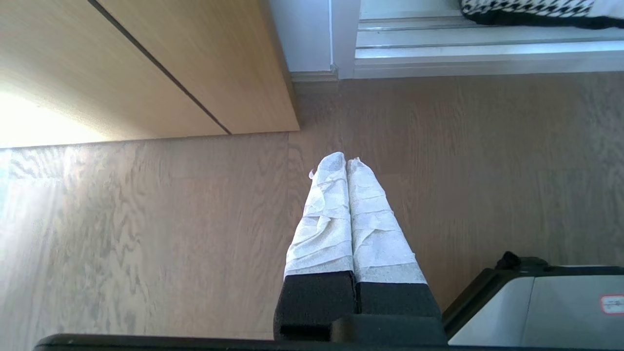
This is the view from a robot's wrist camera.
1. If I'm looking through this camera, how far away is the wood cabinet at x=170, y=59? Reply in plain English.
Its depth is about 40.3 cm.
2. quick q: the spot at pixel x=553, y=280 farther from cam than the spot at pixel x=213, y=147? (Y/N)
N
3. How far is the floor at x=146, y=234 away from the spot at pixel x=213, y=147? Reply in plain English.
Best guess: 23.7 cm.
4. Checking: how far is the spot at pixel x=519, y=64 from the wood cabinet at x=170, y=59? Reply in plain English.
Looks like 68.3 cm.
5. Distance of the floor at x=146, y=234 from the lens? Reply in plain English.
68.2 cm.
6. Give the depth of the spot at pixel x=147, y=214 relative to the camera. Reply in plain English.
It's 69.1 cm away.
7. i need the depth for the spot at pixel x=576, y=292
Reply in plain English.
41.7 cm from the camera.
